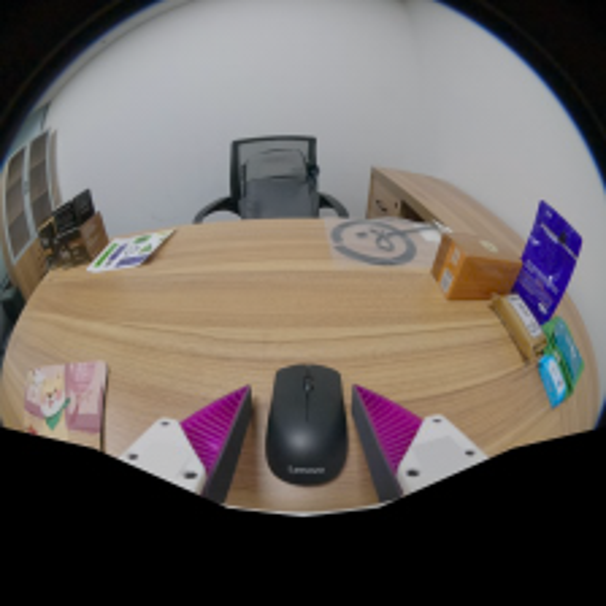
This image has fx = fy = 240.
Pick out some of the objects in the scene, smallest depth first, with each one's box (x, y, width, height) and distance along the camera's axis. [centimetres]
- black computer mouse: [265, 365, 84, 119], 13.9 cm
- small brown box: [433, 233, 89, 67], 25.2 cm
- black office chair: [195, 135, 154, 90], 91.5 cm

